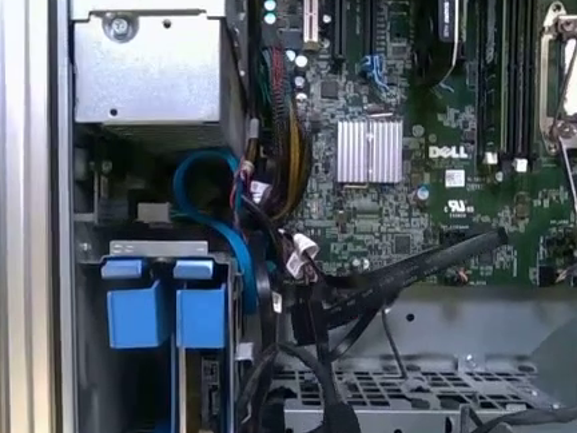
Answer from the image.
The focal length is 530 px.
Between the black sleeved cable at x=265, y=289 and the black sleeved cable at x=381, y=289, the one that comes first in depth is the black sleeved cable at x=265, y=289.
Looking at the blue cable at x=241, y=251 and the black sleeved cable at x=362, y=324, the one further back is the black sleeved cable.
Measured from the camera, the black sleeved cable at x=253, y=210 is 11.3 inches away.
